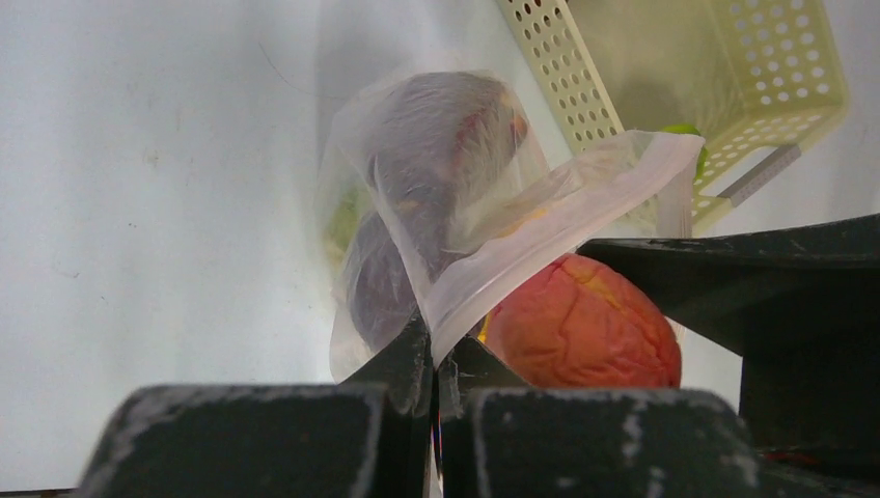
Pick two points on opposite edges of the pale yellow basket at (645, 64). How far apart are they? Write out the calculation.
Physical size ≈ 24.3 cm
Edge pixels: (555, 116), (842, 116)
Size in pixels = 842 - 555 = 287 px
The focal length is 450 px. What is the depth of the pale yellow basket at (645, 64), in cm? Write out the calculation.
Depth = focal length · physical size / size in pixels = 450 · 24.3 / 287 = 38.1 cm
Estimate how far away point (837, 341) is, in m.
0.14
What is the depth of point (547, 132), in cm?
38.3
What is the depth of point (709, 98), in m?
0.43
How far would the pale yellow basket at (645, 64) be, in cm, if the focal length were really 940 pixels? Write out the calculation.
Depth = focal length · physical size / size in pixels = 940 · 24.3 / 287 = 79.6 cm
